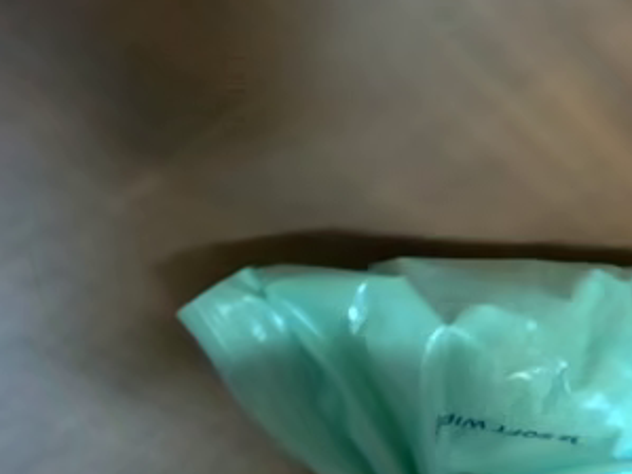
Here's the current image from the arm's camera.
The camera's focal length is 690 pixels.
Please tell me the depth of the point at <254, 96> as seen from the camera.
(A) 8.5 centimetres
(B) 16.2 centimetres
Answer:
(A)
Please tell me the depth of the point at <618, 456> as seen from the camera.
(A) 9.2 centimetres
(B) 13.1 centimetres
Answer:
(A)
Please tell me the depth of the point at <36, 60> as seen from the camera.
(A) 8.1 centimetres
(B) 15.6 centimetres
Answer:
(A)
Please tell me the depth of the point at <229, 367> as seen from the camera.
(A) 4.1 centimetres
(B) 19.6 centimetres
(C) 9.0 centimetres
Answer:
(C)
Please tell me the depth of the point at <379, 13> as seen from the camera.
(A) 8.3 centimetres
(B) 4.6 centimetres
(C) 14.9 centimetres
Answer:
(A)
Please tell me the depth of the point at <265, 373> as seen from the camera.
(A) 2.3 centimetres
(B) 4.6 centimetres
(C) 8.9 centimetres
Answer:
(C)
